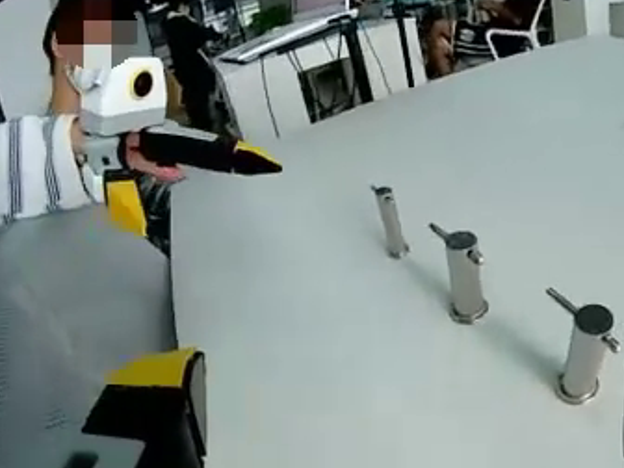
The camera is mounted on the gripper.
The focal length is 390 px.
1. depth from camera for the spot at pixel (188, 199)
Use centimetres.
I'd estimate 59.3 centimetres.
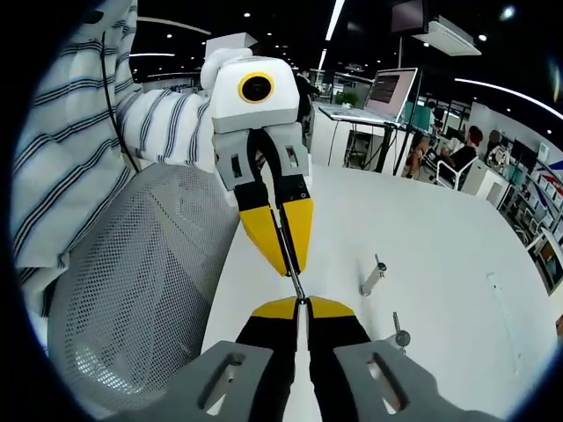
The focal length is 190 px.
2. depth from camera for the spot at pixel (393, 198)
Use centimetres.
I'd estimate 46.3 centimetres.
